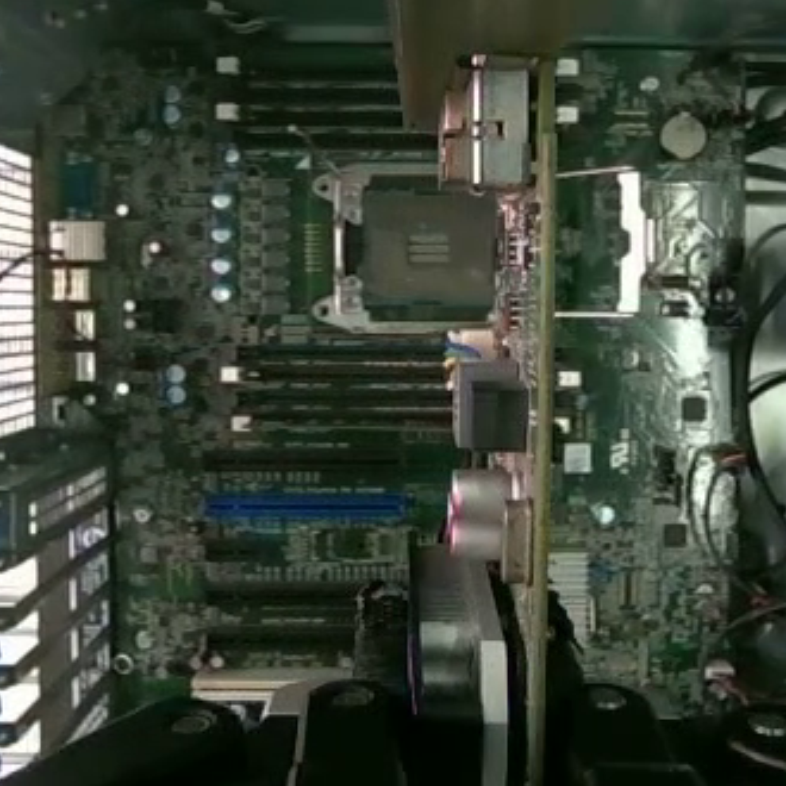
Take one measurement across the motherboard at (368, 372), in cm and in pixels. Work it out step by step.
True span ≈ 29.3 cm
Edge pixels: (70, 372), (725, 372)
Span in pixels = 725 − 70 = 655 px
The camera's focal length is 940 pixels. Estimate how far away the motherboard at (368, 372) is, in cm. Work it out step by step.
Distance = focal length × true span ÷ span in pixels = 940 × 29.3 ÷ 655 = 42.0 cm
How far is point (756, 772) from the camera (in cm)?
9.7
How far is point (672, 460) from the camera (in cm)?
42.6
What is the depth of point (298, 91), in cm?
41.7
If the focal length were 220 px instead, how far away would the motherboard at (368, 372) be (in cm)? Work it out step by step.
Distance = focal length × true span ÷ span in pixels = 220 × 29.3 ÷ 655 = 9.8 cm
